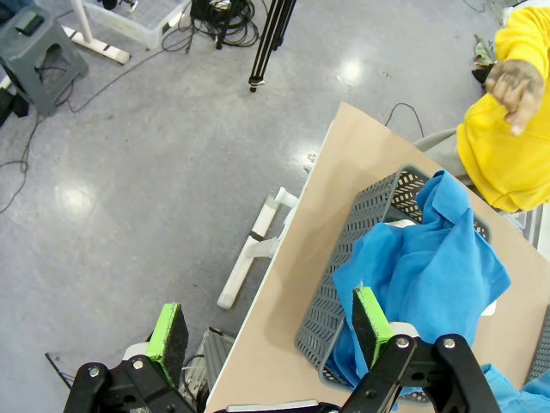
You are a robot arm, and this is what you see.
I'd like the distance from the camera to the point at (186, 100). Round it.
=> approx. 1.35 m
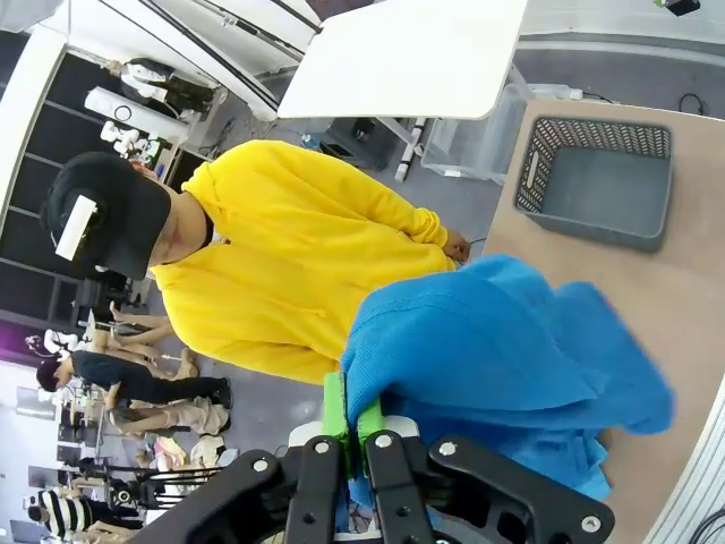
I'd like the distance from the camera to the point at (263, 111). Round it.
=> approx. 3.78 m
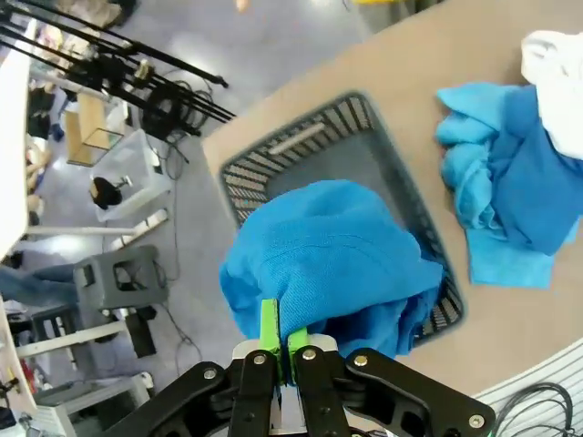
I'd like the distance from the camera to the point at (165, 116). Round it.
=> approx. 1.41 m
